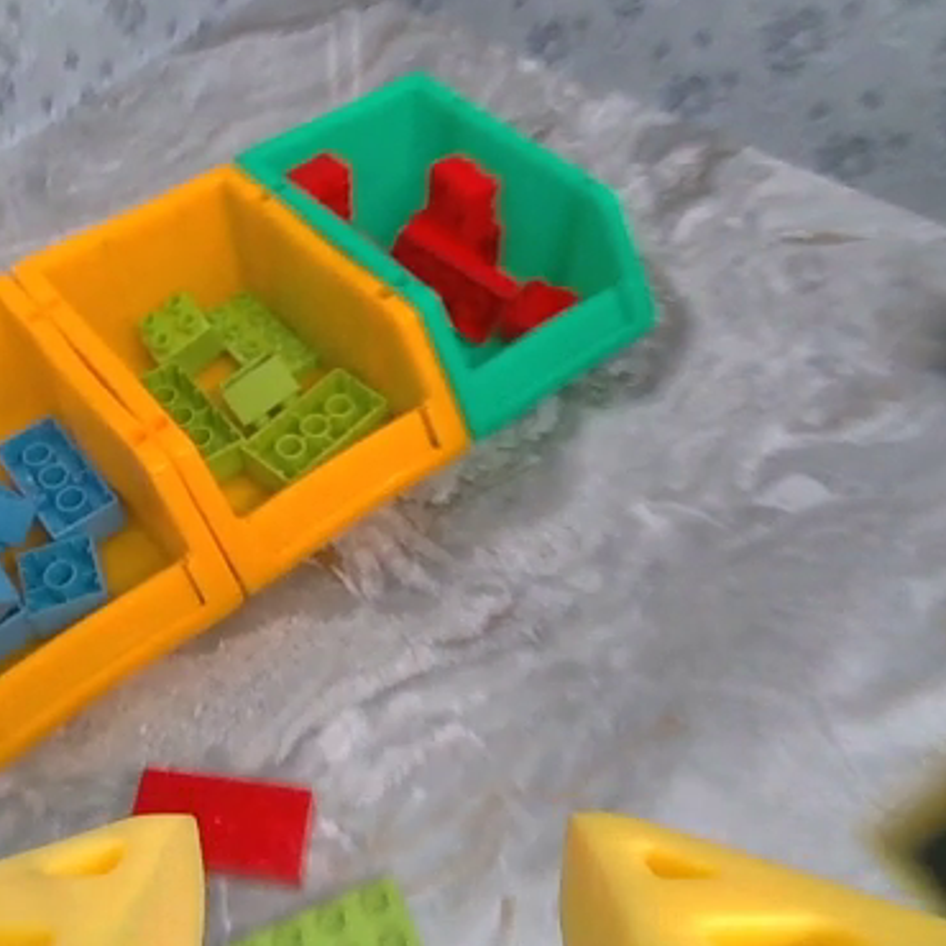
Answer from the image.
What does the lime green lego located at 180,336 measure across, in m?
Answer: Best guess: 0.032 m.
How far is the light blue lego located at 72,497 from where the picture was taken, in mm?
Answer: Around 442 mm.
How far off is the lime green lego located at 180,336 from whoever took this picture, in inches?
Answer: It's about 19.3 in away.
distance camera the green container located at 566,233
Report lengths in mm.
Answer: I'd estimate 492 mm.
